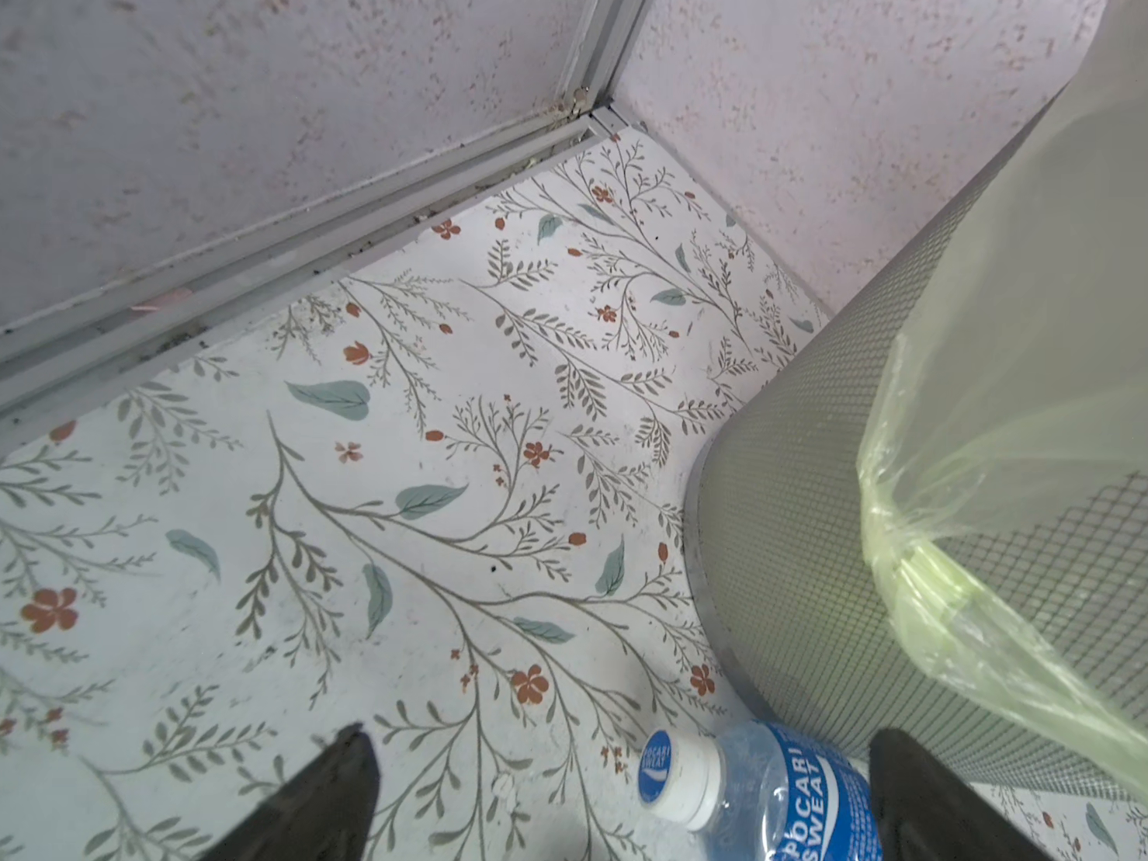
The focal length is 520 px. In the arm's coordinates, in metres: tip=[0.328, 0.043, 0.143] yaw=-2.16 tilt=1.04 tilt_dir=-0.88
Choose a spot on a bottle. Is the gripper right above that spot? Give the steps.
Bottle: at (768, 793)
Going straight down, the gripper lands at: (478, 762)
Offset right in the picture ≈ 0.097 m
Offset up in the picture ≈ -0.011 m
Picture right, in the arm's axes = (cos(yaw), sin(yaw)) = (cos(-2.16), sin(-2.16)) = (-0.556, -0.831)
Picture up, in the arm's axes = (-sin(yaw), cos(yaw)) = (0.831, -0.556)
Move = offset right × picture right + offset up × picture up = 0.097 × (-0.556, -0.831) + (-0.011) × (0.831, -0.556) = (-0.063, -0.074) m
Goal = tip + move = (0.328, 0.043) + (-0.063, -0.074) = (0.265, -0.031) m
Length of the move = √((-0.063)² + (-0.074)²) = 0.097 m
Lined up (within 0.02 m)? 0.097 ≥ 0.02, so no
